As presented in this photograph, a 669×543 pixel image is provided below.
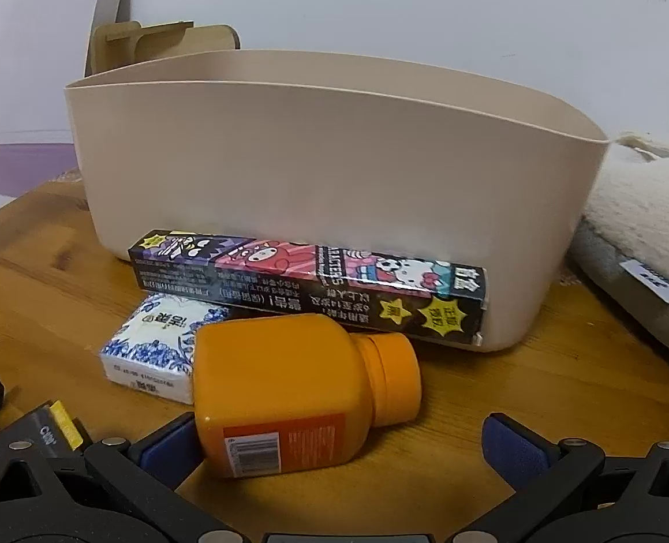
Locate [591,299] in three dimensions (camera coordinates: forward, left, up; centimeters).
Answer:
(26.6, -18.2, -1.6)

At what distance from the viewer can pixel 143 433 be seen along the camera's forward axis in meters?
0.157

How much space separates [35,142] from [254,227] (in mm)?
568

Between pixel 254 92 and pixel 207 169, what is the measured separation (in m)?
0.045

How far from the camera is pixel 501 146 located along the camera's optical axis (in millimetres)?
141

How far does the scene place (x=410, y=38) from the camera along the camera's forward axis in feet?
1.347

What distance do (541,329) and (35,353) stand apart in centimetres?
28.8

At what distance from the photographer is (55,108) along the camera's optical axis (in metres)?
0.491

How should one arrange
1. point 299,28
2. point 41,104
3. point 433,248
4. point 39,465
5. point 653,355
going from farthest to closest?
point 41,104 > point 299,28 > point 653,355 > point 433,248 > point 39,465

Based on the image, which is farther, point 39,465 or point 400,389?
point 400,389

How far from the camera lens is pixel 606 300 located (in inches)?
10.46

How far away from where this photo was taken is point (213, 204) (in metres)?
0.194

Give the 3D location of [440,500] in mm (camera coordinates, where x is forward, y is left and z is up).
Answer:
(141, -39, -85)

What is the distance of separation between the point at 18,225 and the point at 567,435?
17.20 inches

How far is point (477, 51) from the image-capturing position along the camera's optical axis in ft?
1.288

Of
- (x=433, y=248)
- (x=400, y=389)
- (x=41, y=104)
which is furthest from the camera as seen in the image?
(x=41, y=104)

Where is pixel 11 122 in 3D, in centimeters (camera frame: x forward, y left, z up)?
(53.1, 52.9, 26.2)

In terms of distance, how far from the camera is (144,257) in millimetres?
191

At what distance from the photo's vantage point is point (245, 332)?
0.517 ft

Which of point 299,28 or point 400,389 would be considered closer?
point 400,389

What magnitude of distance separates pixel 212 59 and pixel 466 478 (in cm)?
36.9

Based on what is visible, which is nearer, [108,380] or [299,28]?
[108,380]

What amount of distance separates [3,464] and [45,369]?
0.141 metres
